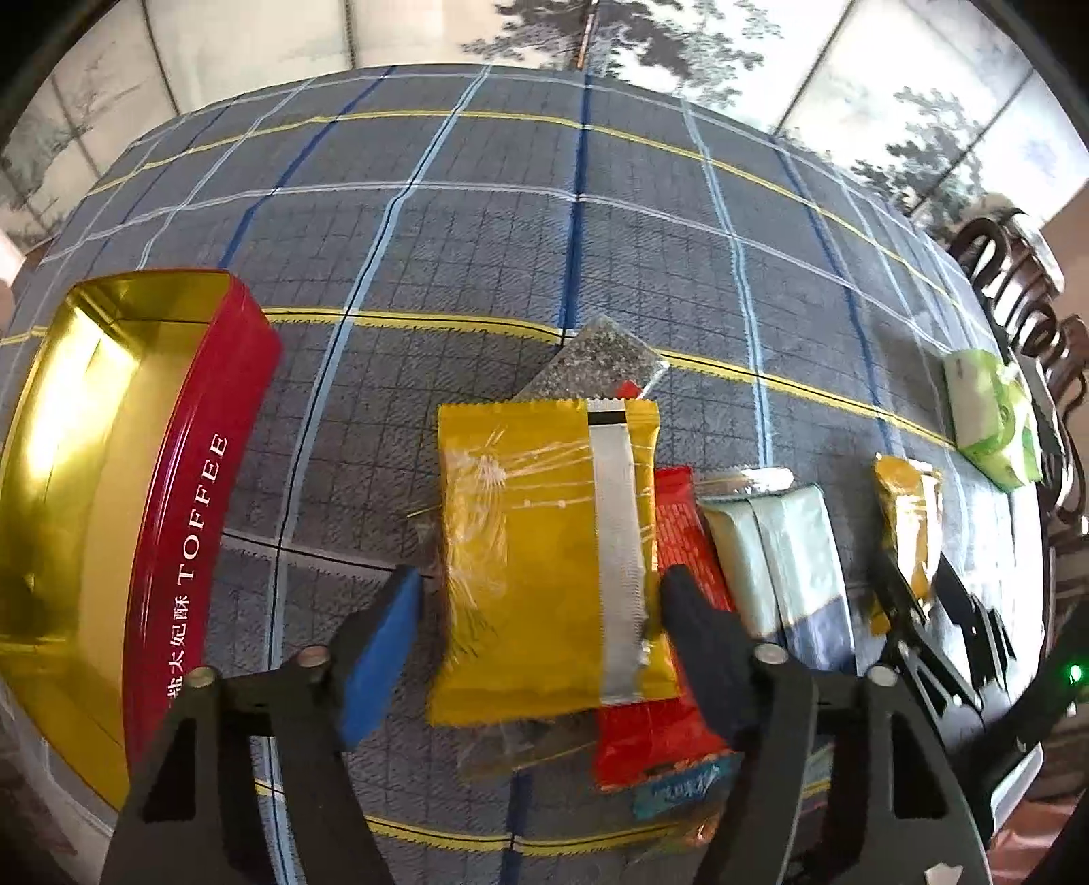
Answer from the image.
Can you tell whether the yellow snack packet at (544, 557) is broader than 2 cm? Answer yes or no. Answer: Yes
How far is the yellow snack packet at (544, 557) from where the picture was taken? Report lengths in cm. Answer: Roughly 10.9 cm
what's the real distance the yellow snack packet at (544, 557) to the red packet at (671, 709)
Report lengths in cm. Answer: Roughly 6.1 cm
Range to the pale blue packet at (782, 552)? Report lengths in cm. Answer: Roughly 12.9 cm
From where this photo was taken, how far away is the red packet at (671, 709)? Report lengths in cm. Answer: Roughly 10.5 cm
